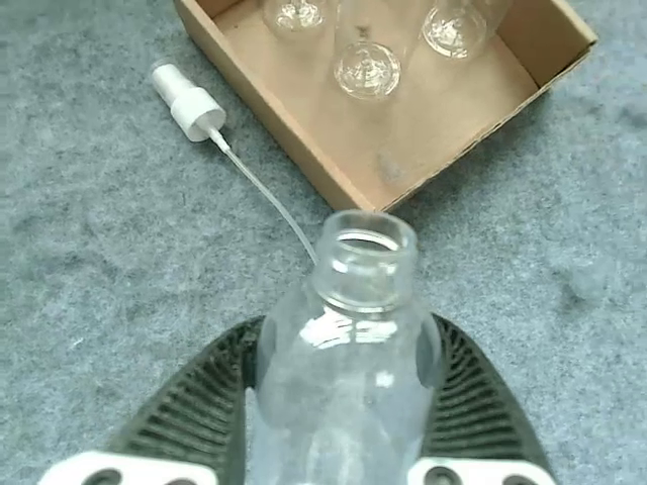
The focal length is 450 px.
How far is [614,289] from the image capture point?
24.9cm

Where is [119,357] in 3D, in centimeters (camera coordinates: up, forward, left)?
(-5.5, 22.0, 10.3)

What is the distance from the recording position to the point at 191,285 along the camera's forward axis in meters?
0.229

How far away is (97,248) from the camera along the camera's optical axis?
0.749ft

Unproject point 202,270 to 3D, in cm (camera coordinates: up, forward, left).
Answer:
(-1.4, 23.1, 6.7)

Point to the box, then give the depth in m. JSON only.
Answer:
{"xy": [304, 152], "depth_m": 0.212}

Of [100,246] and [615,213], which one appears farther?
[615,213]

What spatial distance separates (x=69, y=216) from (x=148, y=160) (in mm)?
48

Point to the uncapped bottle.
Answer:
(364,267)

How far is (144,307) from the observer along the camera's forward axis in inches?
8.85

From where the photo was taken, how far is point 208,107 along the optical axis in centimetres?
22.7

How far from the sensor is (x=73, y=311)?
22.2 centimetres

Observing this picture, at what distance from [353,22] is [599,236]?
0.608ft

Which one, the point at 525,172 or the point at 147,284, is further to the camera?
the point at 525,172

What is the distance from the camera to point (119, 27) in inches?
9.99

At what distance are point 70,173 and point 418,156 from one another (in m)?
0.183

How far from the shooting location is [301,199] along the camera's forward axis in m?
0.243

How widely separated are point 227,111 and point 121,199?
73 millimetres

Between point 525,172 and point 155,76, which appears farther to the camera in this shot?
point 525,172
